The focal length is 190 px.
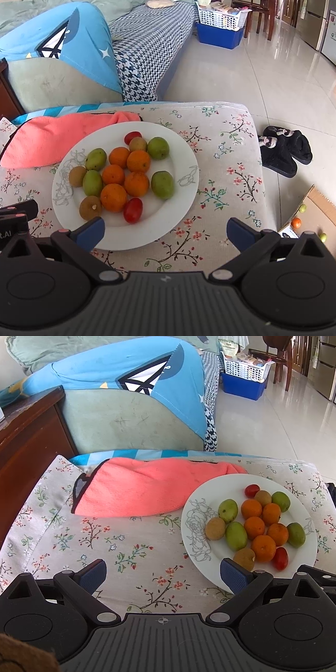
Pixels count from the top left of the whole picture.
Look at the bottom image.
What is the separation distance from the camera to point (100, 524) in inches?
11.20

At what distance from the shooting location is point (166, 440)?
0.396 m

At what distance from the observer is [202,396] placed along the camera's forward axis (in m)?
0.327

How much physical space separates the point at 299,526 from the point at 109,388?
0.401 m

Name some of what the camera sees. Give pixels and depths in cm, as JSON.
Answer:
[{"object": "floral worktop", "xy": [122, 543], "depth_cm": 26.0}]

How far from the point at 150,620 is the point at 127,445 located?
41.5 cm

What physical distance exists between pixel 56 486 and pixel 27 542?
126mm

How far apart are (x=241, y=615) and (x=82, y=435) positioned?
0.477 meters

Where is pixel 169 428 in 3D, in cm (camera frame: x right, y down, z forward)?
(0.3, -15.3, 37.3)

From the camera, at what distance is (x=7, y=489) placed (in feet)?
0.811

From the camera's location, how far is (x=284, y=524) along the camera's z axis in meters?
0.251

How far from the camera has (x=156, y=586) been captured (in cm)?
21.6

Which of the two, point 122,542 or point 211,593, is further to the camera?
point 122,542

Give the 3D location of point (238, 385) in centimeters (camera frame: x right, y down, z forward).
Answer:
(60.3, -102.7, 136.5)

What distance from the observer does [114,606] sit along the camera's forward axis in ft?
0.662

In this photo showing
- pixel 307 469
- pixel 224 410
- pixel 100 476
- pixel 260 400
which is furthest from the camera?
pixel 260 400

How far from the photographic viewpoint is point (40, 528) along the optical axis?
0.284 m

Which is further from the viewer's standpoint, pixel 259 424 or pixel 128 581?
pixel 259 424
